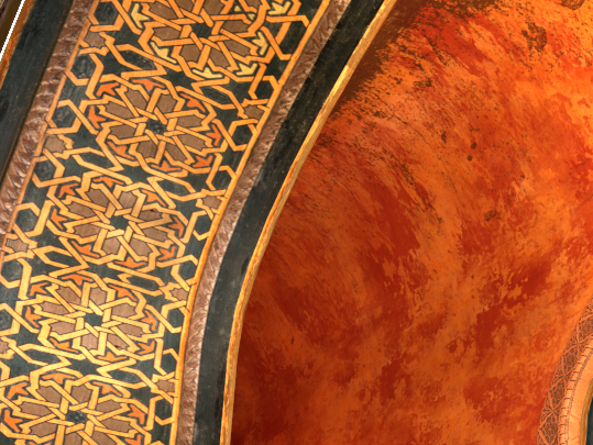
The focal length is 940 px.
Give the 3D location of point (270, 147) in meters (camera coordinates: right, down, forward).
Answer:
(-0.10, -0.29, 3.90)

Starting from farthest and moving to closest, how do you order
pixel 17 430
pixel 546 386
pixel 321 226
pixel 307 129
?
1. pixel 321 226
2. pixel 546 386
3. pixel 307 129
4. pixel 17 430

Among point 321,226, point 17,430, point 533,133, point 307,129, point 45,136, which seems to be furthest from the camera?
point 321,226

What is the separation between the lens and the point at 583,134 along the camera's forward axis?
209 inches

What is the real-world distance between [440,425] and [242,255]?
8.17ft

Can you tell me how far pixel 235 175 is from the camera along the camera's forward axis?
3.89m

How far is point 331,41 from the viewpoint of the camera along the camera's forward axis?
3.76 m

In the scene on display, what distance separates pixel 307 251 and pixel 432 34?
2.25m

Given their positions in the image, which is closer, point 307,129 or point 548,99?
point 307,129

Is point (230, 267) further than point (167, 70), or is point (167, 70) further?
point (230, 267)

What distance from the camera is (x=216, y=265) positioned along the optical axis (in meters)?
3.93

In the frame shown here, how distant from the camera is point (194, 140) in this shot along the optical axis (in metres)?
3.79

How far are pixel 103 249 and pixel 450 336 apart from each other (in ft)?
9.77

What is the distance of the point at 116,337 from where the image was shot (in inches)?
144

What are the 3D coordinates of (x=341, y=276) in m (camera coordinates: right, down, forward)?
(0.33, 0.40, 7.05)

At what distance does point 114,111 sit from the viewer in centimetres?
367

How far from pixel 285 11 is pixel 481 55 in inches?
84.8

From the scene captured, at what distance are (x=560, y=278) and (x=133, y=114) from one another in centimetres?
279

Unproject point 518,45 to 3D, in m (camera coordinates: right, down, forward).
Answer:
(1.24, -1.01, 5.37)

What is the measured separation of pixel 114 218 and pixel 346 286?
3.48m

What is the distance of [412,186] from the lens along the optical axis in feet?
20.7

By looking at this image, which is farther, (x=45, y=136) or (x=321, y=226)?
(x=321, y=226)

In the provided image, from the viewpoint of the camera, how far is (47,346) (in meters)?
3.51
